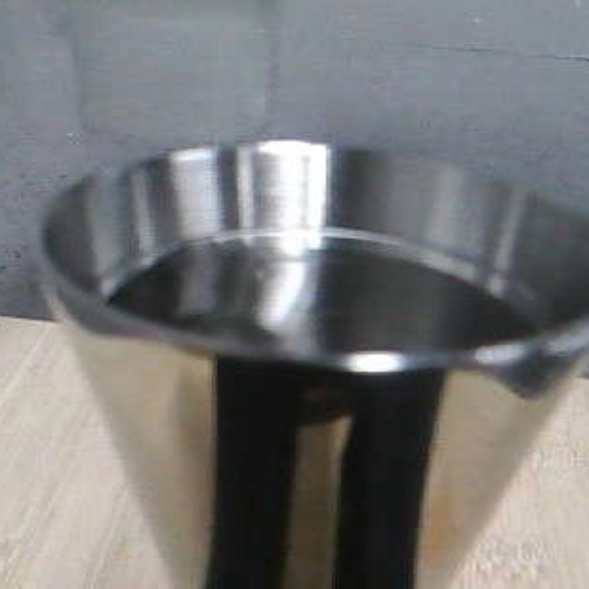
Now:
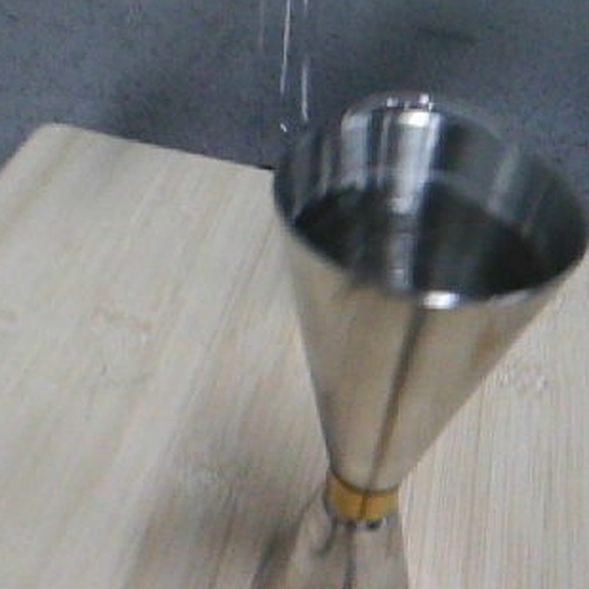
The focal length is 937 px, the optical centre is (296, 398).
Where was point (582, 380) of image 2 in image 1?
[585, 557]
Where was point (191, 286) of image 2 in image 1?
[69, 486]
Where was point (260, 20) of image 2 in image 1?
hidden
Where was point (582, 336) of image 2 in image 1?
[573, 498]
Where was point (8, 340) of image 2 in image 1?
out of view
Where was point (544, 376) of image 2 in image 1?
[536, 557]
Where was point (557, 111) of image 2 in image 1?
hidden
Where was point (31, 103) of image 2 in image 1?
out of view
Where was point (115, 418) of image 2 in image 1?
out of view
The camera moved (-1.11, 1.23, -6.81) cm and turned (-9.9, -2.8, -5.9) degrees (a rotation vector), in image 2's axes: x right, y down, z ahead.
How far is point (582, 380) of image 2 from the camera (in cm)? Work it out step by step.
Match in image 1: (585, 557)
Lens distortion: small
With the camera's turn undone = (585, 557) rotated by (9.9, 2.8, 5.9) degrees = (621, 426)
Disparity in y = 426 - 380 = 46 px
Pixels from centre = 426 - 398 = 28 px
Depth = (focal length × move down - pixels from centre × move ahead) / disparity = (937 × 1.23 - 28 × (-6.81)) / 46 = (1152.51 - (-190.68)) / 46 = 1343.19 / 46 = 29.2 cm
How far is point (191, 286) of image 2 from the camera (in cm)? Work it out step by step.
Match in image 1: (69, 486)
Lens distortion: small
With the camera's turn undone = (69, 486) rotated by (9.9, 2.8, 5.9) degrees = (117, 303)
Disparity in x = 117 - 191 = -74 px
Pixels from centre = 117 - 296 = -179 px
Depth = (focal length × move right - pixels from centre × move ahead) / disparity = (937 × (-1.11) - (-179) × (-6.81)) / (-74) = (-1040.07 - 1218.99) / (-74) = -2259.06 / (-74) = 30.5 cm
